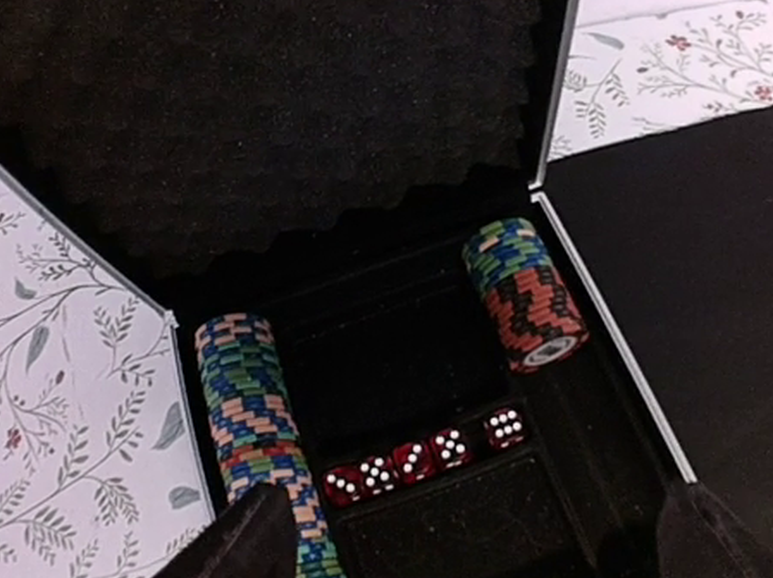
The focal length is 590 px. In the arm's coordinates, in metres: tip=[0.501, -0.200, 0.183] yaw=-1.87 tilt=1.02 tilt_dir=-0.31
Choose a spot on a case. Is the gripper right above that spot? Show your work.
Case: pixel (271, 78)
Where the gripper would land: (474, 538)
Offset right in the picture ≈ -0.068 m
Offset up in the picture ≈ 0.132 m
Picture right, in the arm's axes = (cos(yaw), sin(yaw)) = (cos(-1.87), sin(-1.87)) = (-0.295, -0.956)
Picture up, in the arm's axes = (-sin(yaw), cos(yaw)) = (0.956, -0.295)
Move = offset right × picture right + offset up × picture up = -0.068 × (-0.295, -0.956) + 0.132 × (0.956, -0.295) = (0.146, 0.026) m
Target = tip + move = (0.501, -0.200) + (0.146, 0.026) = (0.647, -0.174) m
Length of the move = √(0.146² + 0.026²) = 0.148 m
Lined up (within 0.02 m)? 0.148 ≥ 0.02, so no
